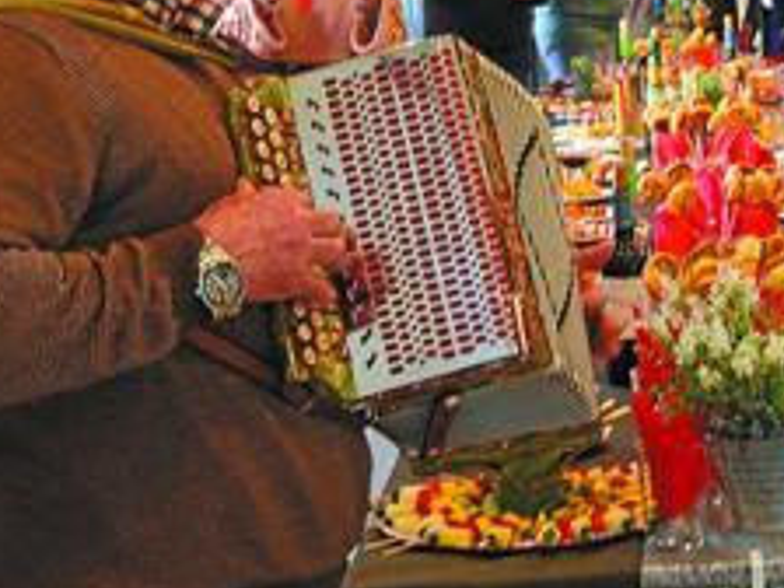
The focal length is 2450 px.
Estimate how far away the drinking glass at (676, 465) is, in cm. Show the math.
Edge pixels: (642, 388), (673, 523)
True span ~ 15.1 cm
Span in the image = sqrt((673 - 642)**2 + (523 - 388)**2) = 139 px
Depth = focal length * true span / span in the image = 2450 * 15.1 / 139 = 266.2 cm
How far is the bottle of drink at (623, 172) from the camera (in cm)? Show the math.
Edge pixels: (625, 67), (618, 277)
True span ~ 41.2 cm
Span in the image = sqrt((625 - 618)**2 + (277 - 67)**2) = 210 px
Depth = focal length * true span / span in the image = 2450 * 41.2 / 210 = 480.7 cm
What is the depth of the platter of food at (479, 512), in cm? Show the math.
Edge pixels: (370, 525), (654, 503)
True span ~ 32.0 cm
Span in the image = sqrt((654 - 370)**2 + (525 - 503)**2) = 285 px
Depth = focal length * true span / span in the image = 2450 * 32.0 / 285 = 275.1 cm
